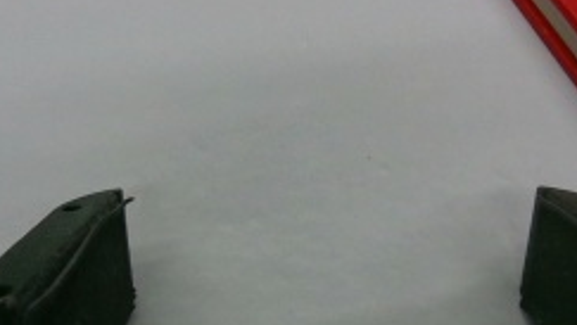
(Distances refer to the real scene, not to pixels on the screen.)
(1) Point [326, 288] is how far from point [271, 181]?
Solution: about 27 mm
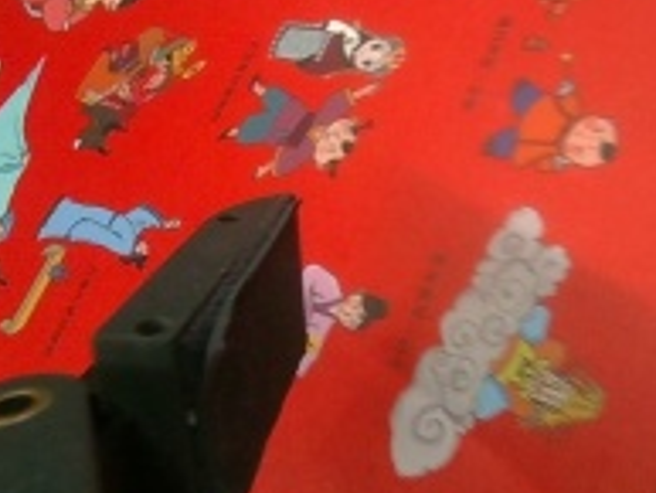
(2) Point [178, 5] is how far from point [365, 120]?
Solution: about 78 mm
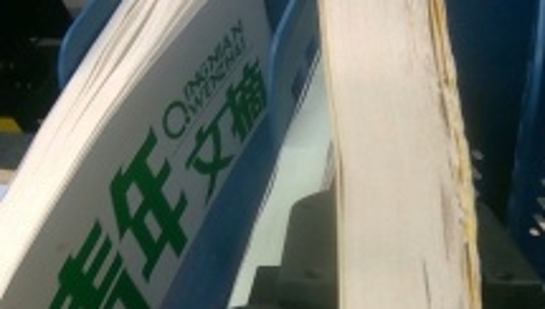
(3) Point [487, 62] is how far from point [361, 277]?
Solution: about 205 mm
